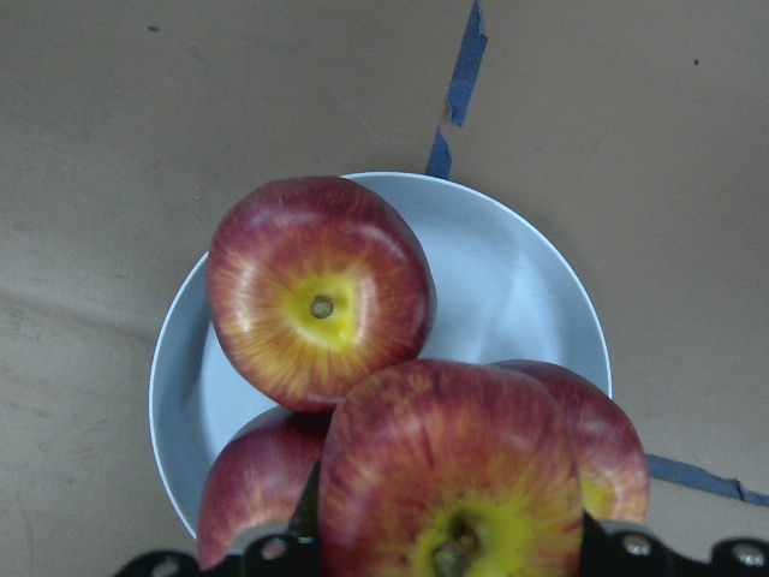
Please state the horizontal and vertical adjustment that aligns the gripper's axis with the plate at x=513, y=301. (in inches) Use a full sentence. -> Aligning the claw with the plate at x=513, y=301 in the gripper frame takes 1.6 inches right and 1.8 inches up.
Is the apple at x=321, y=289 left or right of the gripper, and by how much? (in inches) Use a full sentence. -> To be in line with the apple at x=321, y=289, the fingertips should slide 1.2 inches left.
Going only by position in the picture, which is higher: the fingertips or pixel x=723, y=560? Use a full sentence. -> The fingertips are higher in the picture.
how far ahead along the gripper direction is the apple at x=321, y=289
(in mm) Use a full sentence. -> The gripper's remaining advance to be level with the apple at x=321, y=289 is 11 millimeters.
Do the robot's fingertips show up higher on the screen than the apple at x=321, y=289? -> No.
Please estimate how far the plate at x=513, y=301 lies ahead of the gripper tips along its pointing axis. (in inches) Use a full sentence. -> Along the gripper's pointing direction, the plate at x=513, y=301 lies ahead of the fingertips by 3.2 inches.
